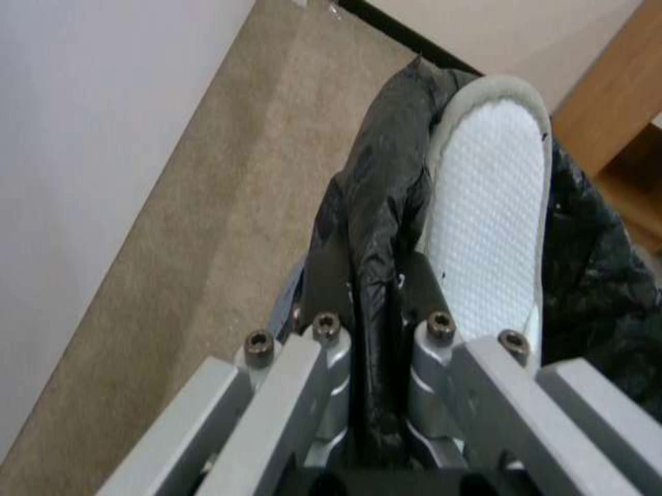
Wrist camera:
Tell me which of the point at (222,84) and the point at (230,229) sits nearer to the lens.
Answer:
point at (230,229)
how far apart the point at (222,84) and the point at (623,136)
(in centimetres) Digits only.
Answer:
114.3
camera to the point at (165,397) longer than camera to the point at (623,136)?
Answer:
No.
